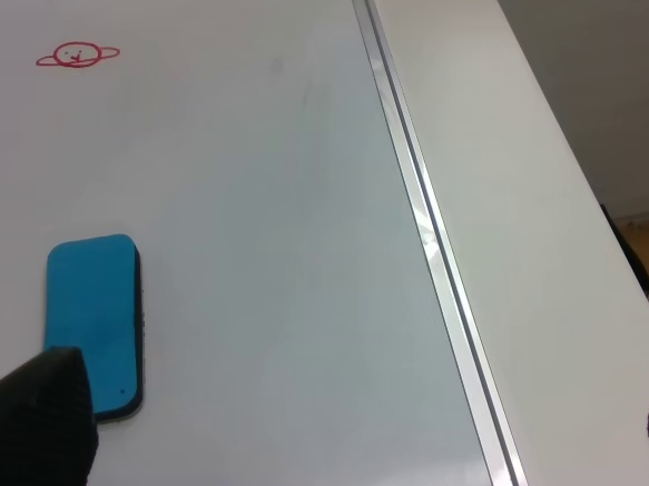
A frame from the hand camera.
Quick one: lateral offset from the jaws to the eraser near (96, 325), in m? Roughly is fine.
left 0.16 m
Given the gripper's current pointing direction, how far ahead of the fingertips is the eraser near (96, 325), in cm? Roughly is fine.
25 cm
